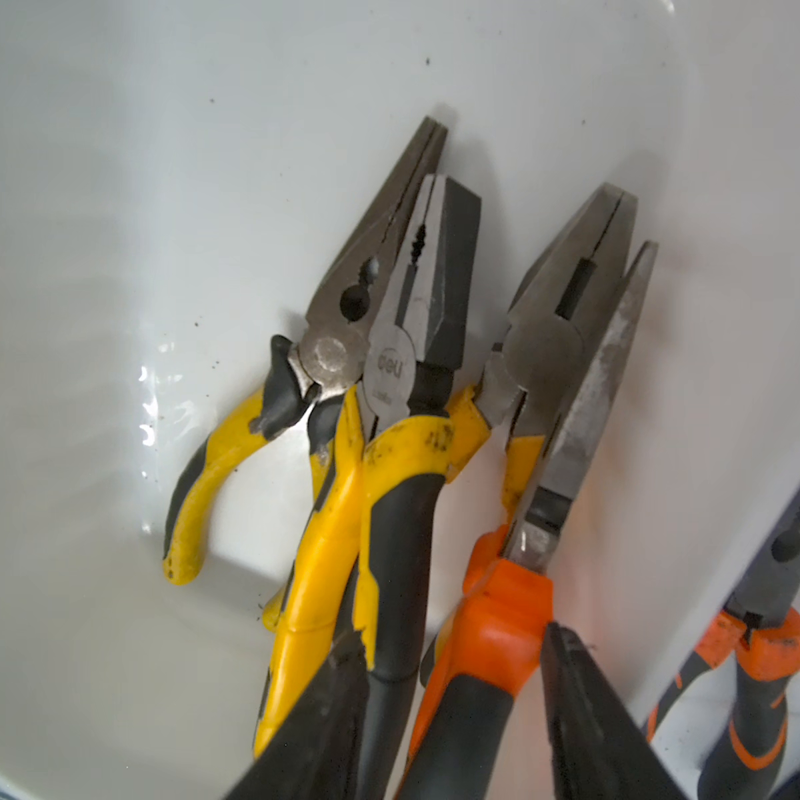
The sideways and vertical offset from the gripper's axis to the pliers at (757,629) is 94 mm right and 35 mm down.
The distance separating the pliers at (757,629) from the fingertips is 106 mm.
